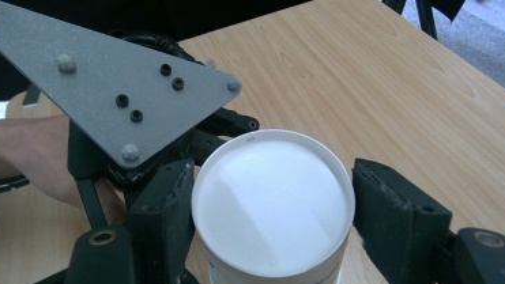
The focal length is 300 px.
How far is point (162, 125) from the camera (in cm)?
12.0
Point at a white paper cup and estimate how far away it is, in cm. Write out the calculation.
Pixel: (272, 196)
Edge pixels: (196, 227), (350, 227)
Size in the image = 350 − 196 = 154 px
True size ≈ 4.3 cm
Distance = focal length × true size ÷ size in the image = 300 × 4.3 ÷ 154 = 8.4 cm
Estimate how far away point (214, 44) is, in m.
0.46
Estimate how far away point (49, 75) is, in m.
0.11
